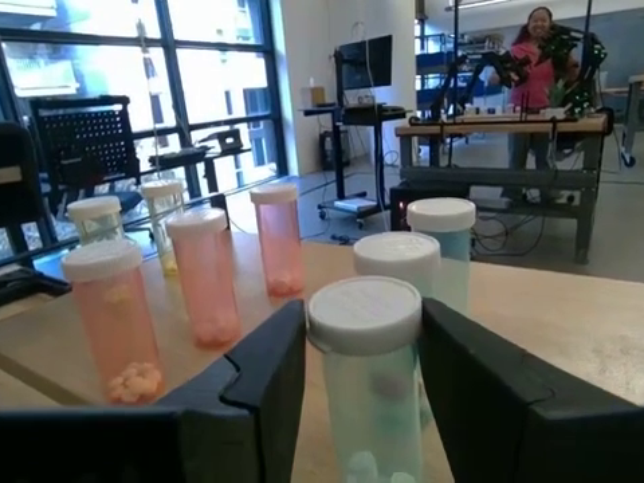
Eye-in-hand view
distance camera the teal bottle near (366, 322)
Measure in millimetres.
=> Approximately 94 millimetres.
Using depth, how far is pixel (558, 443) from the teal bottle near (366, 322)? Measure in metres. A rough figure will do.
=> 0.05 metres or so.
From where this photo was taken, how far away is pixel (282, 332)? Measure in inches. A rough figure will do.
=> The camera is 3 inches from pixel (282, 332).
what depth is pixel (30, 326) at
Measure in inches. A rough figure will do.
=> 10 inches, roughly.
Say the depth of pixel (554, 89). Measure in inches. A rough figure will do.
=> Somewhere near 101 inches.
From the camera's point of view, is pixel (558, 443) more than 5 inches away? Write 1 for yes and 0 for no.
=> 0
